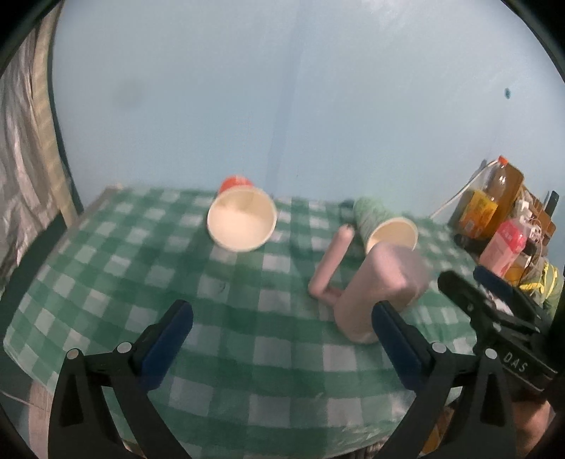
the surface at (277, 167) ↔ the handle at (332, 263) distance - 237 millimetres
the handle at (332, 263)/the surface at (144, 340) closer to camera - the surface at (144, 340)
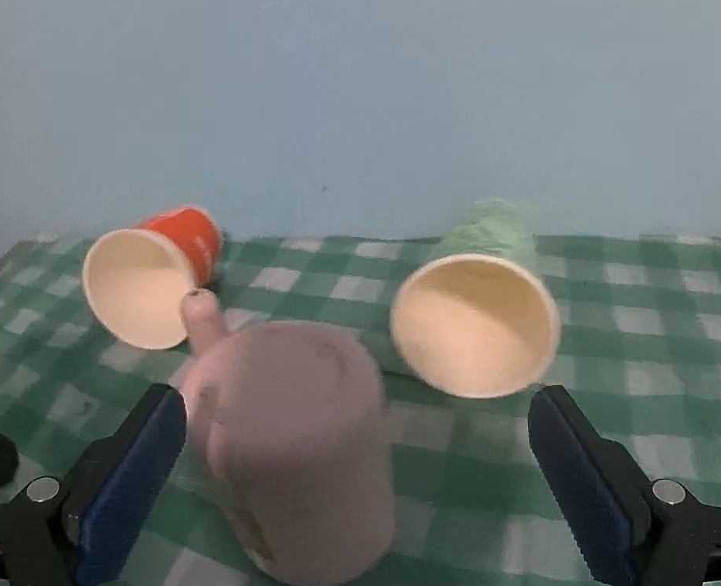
the orange paper cup at (152, 289) ↔ the green paper cup at (479, 316) distance - 227 millimetres
the long pink handle at (204, 322)/the green paper cup at (479, 316) closer to camera - the long pink handle
